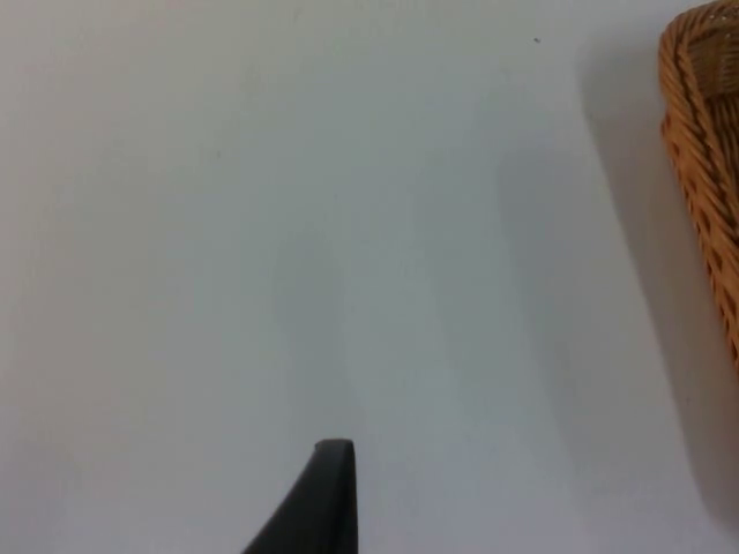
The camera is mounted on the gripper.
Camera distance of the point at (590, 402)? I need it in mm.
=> Approx. 390 millimetres
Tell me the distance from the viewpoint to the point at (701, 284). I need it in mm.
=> Approx. 412 millimetres
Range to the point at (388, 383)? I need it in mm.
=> Approx. 389 millimetres
